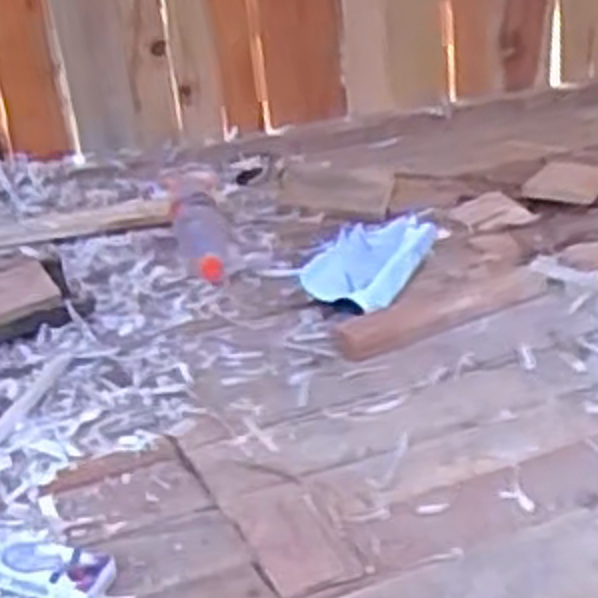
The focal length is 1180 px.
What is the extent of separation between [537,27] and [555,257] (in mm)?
644

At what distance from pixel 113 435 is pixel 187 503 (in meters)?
0.13

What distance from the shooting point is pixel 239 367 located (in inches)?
50.75

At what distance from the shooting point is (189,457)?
1139 millimetres

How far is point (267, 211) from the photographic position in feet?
5.31

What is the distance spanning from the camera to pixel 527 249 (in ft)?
4.98

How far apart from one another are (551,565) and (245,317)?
0.53m

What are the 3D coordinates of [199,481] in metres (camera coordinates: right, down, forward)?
(-0.094, 0.171, 1.109)

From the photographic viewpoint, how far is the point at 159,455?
1139mm

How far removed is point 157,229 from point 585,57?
0.91 meters

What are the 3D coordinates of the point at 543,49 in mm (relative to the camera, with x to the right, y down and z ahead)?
(413, -421, 2003)

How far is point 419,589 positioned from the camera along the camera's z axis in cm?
96.3

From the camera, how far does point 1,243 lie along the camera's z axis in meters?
1.50

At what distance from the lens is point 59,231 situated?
5.057 ft

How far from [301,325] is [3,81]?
0.58m

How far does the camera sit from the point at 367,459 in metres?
1.13

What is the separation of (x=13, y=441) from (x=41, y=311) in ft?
0.72

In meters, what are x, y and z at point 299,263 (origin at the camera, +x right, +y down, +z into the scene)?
(0.001, -0.044, 1.482)
